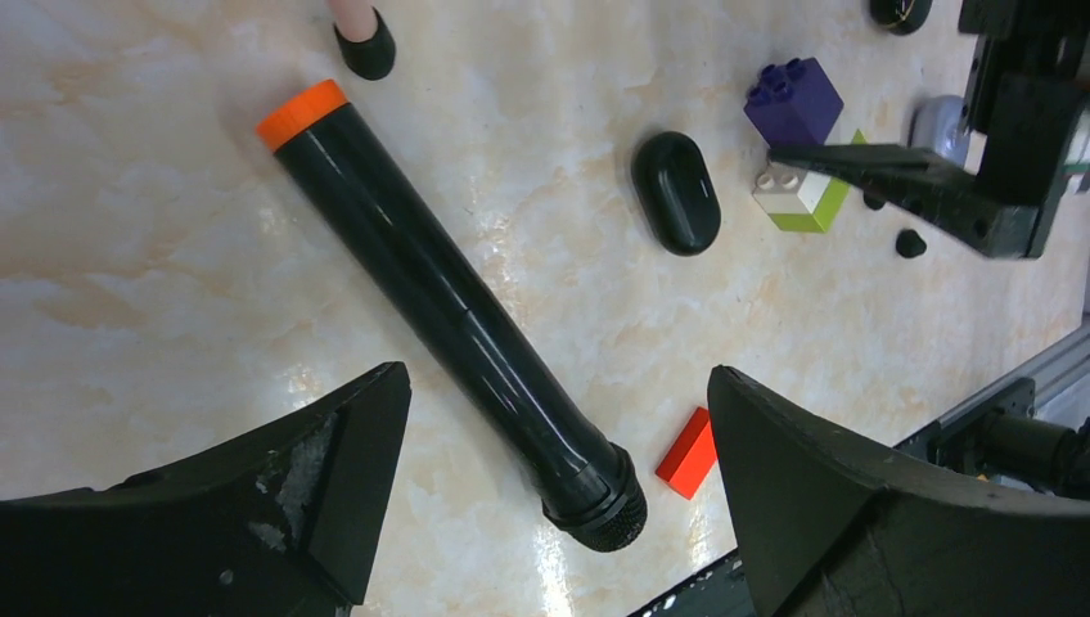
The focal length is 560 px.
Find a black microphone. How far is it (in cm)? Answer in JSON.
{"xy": [450, 315], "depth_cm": 21.4}
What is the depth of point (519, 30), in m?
0.24
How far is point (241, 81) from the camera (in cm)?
19.6
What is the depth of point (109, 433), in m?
0.19
